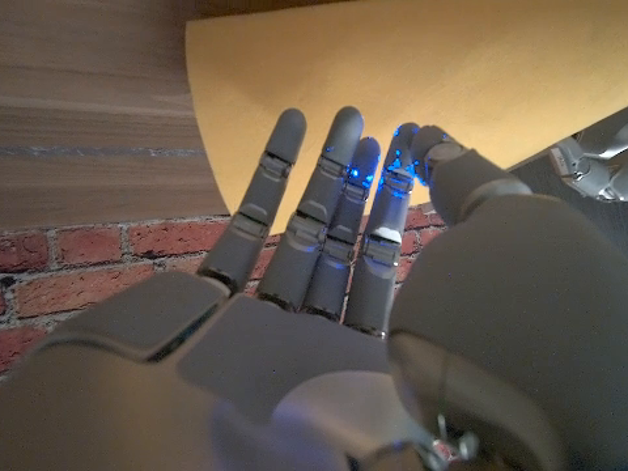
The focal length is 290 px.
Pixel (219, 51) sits 17.4 centimeters from the camera.
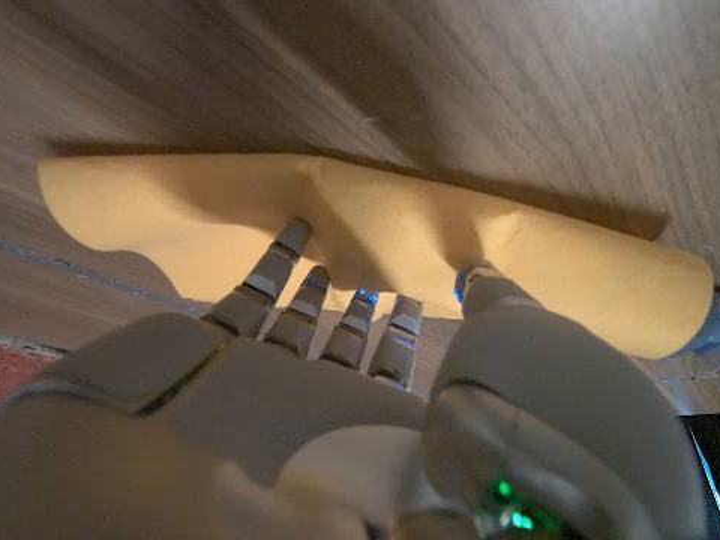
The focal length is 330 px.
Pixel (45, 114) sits 14.1 centimeters from the camera.
